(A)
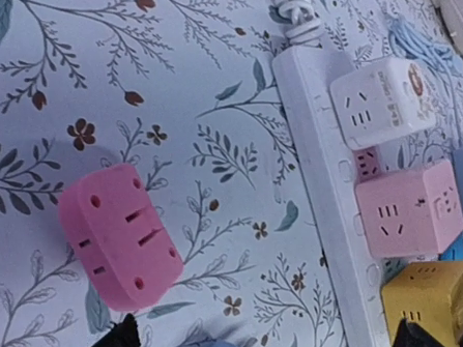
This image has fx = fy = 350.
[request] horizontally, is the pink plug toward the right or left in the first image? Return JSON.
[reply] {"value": "left"}
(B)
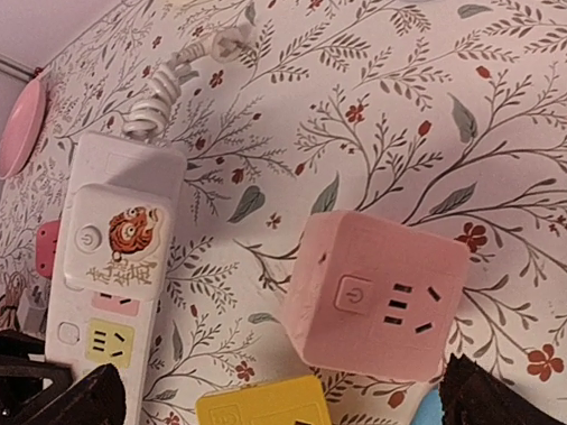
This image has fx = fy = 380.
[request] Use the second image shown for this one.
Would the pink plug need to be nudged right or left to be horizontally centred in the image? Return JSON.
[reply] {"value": "left"}
